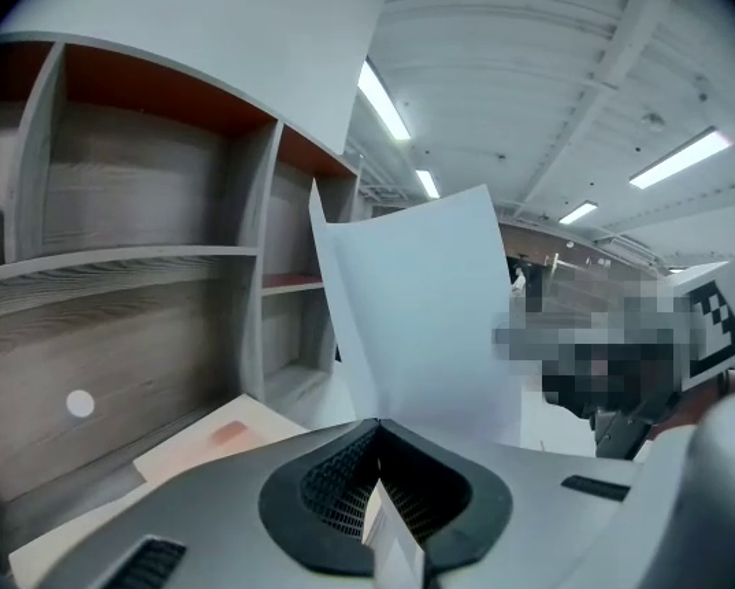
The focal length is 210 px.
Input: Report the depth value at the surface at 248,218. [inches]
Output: approximately 11.9 in
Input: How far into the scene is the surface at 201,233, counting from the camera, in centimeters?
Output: approximately 31.5 cm
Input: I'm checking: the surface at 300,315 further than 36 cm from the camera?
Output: yes
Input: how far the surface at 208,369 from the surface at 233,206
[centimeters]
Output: approximately 33.0 cm
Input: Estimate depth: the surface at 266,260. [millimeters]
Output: approximately 461 mm
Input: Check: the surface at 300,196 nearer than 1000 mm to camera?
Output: yes
